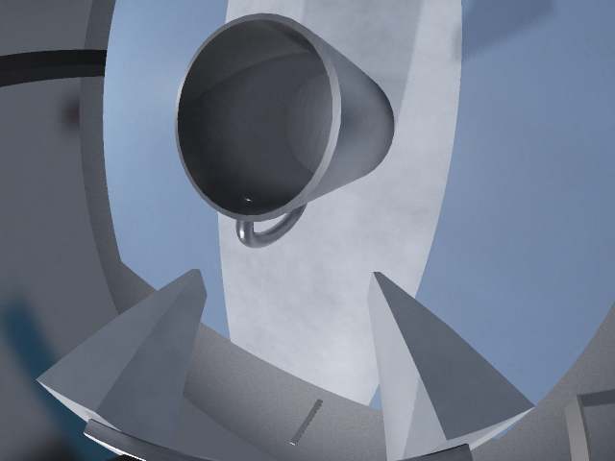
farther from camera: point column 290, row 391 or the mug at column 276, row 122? point column 290, row 391
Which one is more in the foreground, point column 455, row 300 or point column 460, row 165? point column 460, row 165
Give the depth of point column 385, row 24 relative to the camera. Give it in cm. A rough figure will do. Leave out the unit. 14
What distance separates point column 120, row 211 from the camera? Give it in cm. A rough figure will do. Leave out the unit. 43
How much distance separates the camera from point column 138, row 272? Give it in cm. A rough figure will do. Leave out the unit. 47
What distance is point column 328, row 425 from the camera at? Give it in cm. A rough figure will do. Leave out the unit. 191
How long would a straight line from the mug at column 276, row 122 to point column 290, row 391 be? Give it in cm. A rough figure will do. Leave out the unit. 228
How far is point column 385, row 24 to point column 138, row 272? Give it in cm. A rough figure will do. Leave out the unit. 57
